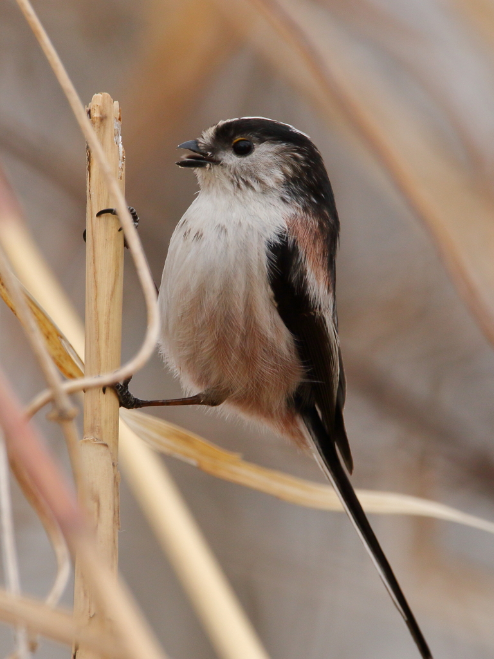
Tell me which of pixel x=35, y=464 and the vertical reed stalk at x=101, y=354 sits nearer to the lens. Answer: pixel x=35, y=464
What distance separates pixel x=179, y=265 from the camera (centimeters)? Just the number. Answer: 28.1
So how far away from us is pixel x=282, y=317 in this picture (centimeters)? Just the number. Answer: 29.4
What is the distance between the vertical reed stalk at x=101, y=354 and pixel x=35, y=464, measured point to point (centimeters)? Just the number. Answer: 6.1
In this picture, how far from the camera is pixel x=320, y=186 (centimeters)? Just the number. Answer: 31.0
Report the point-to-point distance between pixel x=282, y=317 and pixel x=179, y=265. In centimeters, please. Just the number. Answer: 3.6
